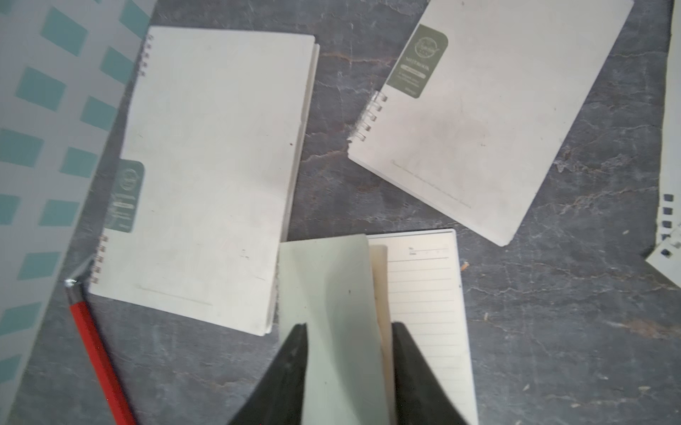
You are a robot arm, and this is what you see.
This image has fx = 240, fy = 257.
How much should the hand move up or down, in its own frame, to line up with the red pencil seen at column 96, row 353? 5.2 inches down.
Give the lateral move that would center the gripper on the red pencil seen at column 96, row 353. 9.3 inches to the left.
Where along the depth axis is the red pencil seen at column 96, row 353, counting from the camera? 9.0 inches.
